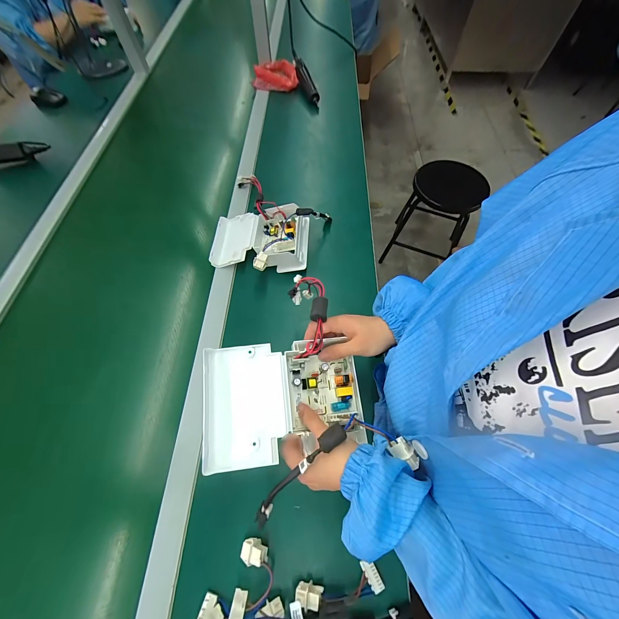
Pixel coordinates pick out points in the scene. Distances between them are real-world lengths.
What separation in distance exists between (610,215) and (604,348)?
7.4 centimetres

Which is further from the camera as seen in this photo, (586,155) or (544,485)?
(586,155)

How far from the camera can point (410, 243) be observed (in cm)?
166.0

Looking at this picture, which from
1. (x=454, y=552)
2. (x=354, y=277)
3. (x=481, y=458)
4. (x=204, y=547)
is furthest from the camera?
(x=354, y=277)

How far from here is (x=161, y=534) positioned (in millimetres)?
384

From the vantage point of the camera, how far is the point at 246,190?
2.278ft

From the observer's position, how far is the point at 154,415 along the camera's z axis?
0.47 metres

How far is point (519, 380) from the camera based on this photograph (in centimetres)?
18.1

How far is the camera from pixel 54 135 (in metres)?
0.91

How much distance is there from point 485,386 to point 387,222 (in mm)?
1623

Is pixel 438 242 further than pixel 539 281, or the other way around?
pixel 438 242

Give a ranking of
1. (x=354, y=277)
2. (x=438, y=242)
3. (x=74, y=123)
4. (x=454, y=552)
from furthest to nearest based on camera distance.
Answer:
(x=438, y=242)
(x=74, y=123)
(x=354, y=277)
(x=454, y=552)

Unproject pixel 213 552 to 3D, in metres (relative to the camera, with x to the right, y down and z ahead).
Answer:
(-0.128, 0.323, 0.368)

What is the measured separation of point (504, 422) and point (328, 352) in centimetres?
20.5

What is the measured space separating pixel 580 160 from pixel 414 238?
1570 millimetres

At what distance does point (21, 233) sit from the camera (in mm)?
866

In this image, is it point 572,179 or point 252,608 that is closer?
point 572,179

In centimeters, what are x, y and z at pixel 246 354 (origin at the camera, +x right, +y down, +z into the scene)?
(-7.5, 5.4, 33.2)

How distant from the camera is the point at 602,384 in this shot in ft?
0.48

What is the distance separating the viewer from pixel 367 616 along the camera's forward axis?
33.3 centimetres

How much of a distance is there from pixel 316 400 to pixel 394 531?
0.488ft

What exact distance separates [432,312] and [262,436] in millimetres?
224

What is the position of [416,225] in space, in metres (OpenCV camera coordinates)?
(0.651, -0.512, 1.683)
